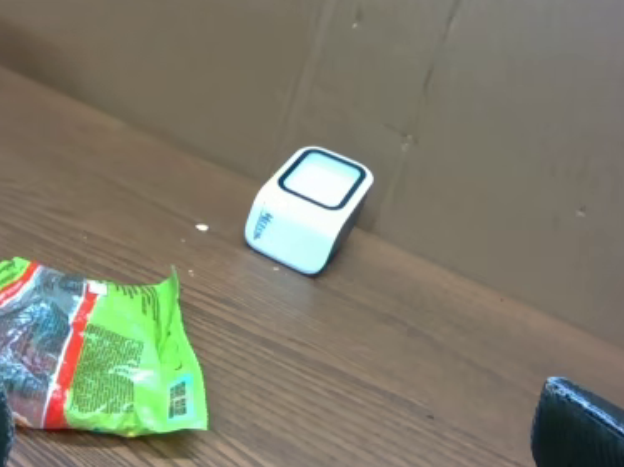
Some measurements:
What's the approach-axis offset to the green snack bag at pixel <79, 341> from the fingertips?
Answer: About 18.2 centimetres, forward only.
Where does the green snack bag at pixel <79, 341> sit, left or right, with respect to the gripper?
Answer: That's left.
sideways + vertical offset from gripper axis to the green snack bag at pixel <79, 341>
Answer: Go 11.2 centimetres to the left and 13.0 centimetres down.
